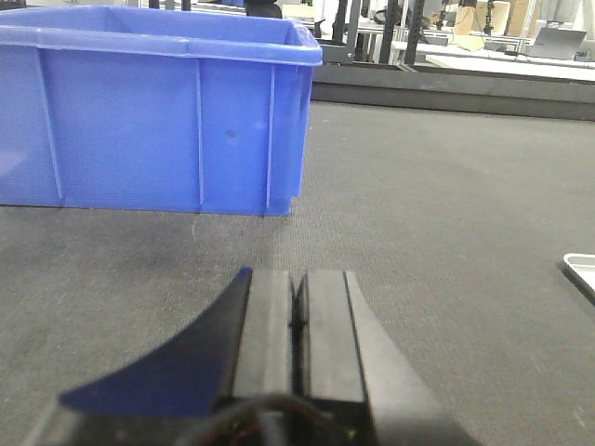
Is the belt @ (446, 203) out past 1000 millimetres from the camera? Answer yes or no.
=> no
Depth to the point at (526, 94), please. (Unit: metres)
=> 1.045 metres
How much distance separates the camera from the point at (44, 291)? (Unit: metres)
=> 0.342 metres
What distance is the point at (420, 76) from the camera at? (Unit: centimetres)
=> 103.5 centimetres
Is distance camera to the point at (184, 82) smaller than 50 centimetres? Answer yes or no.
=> yes
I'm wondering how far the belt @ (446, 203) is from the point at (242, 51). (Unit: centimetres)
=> 31.8 centimetres
